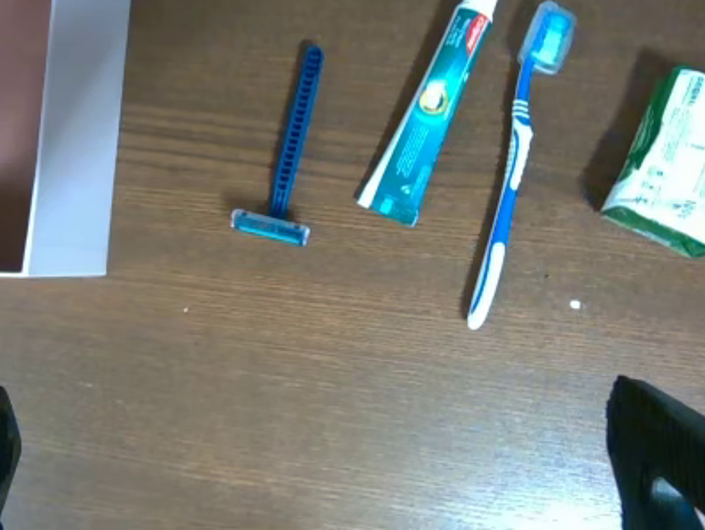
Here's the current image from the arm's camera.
When the blue-and-white toothbrush seen at (x=514, y=158) is moved to the green packet seen at (x=689, y=158), does it go right or left in the photo? Answer: Right.
In camera-relative terms, what left/right, up/down and forward/back movement carries the toothpaste tube seen at (x=433, y=94) to the position of the blue-and-white toothbrush seen at (x=514, y=158)? Answer: Right 46 mm; down 35 mm; forward 2 mm.
Tell me the move, in the camera's own directions (left/right, up/down, forward/back), that brings the blue razor seen at (x=287, y=149) to where the toothpaste tube seen at (x=433, y=94) is. Answer: Right 81 mm; up 29 mm; back 17 mm.
Does the container seen at (x=75, y=103) appear to the left or to the right of the blue-and-white toothbrush seen at (x=514, y=158) in the frame? Answer: Left.
